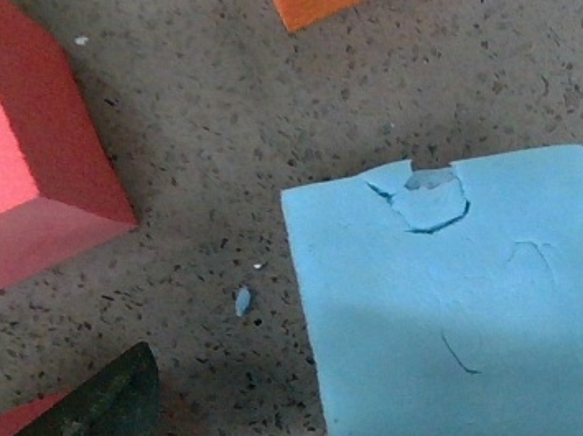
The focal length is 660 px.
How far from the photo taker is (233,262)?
0.184m

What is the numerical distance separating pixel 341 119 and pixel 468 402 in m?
0.097

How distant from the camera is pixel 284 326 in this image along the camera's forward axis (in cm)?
18.1

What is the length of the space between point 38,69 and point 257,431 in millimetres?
106

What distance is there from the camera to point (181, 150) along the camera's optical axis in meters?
0.189

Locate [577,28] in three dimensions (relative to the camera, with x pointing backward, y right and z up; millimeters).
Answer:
(-187, 84, 56)

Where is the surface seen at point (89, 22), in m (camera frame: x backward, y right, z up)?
(-0.195, -0.056, 0.055)

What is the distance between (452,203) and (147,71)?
107 millimetres

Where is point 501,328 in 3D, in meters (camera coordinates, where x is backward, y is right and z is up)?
(-0.117, 0.039, -0.020)

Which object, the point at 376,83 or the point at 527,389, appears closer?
the point at 527,389

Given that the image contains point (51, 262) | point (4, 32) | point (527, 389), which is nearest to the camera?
point (527, 389)

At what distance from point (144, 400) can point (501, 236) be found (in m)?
0.068

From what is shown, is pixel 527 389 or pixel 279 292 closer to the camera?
pixel 527 389

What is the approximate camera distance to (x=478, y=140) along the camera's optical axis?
0.604 feet

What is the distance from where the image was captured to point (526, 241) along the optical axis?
0.389 ft

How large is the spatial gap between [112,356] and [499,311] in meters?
0.110

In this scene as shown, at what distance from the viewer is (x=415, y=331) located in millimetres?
118

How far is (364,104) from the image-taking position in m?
0.188

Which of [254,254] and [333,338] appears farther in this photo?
[254,254]

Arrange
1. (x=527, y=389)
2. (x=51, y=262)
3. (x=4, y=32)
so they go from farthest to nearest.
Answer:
(x=51, y=262) > (x=4, y=32) > (x=527, y=389)

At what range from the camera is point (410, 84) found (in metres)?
0.188

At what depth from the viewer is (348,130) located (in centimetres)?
18.7
